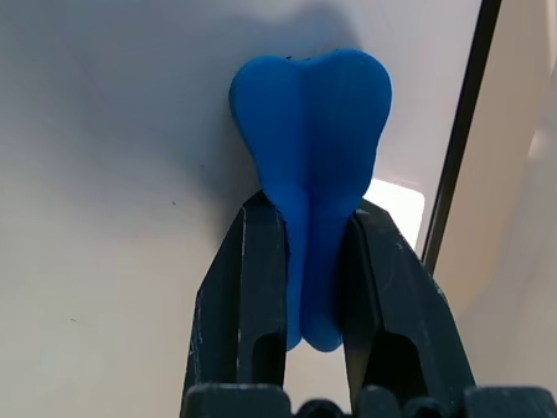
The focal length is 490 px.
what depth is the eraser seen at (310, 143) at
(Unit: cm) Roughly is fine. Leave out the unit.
10
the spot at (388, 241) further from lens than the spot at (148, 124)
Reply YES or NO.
NO
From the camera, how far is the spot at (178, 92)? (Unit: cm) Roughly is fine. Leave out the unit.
12
